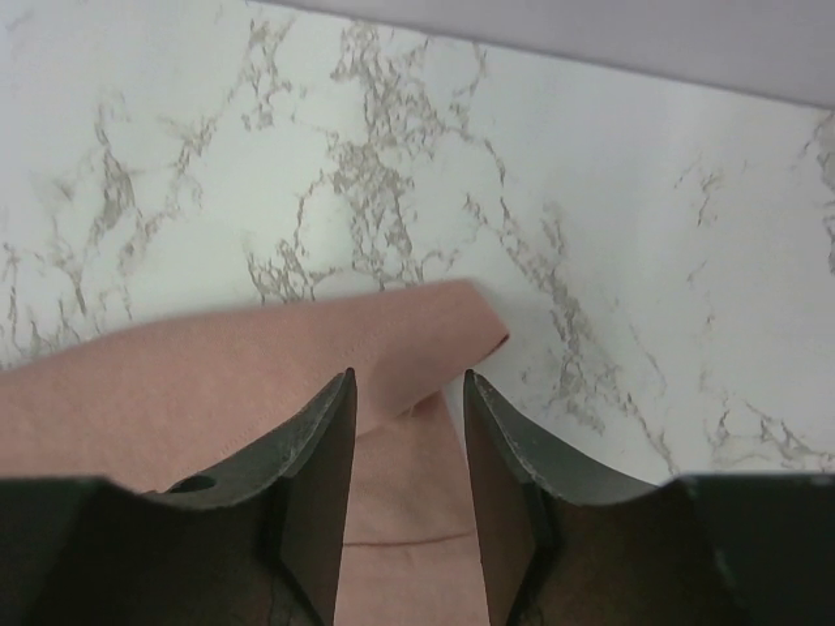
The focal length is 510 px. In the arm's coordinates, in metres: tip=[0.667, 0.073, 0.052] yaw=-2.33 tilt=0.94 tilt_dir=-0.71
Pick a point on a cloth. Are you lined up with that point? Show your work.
Cloth: at (144, 404)
Where the gripper would land if lowered straight down: (414, 380)
Offset right in the picture: about -0.099 m
Offset up in the picture: about -0.008 m
Picture right, in the arm's axes = (cos(yaw), sin(yaw)) = (cos(-2.33), sin(-2.33)) = (-0.688, -0.725)
Picture up, in the arm's axes = (-sin(yaw), cos(yaw)) = (0.725, -0.688)
Move = offset right * picture right + offset up * picture up = -0.099 * (-0.688, -0.725) + (-0.008) * (0.725, -0.688) = (0.062, 0.077) m
Target = tip + move = (0.667, 0.073) + (0.062, 0.077) = (0.729, 0.150) m
Length of the move = sqrt(0.062^2 + 0.077^2) = 0.099 m
Lined up (within 0.02 m)? 0.099 >= 0.02, so no
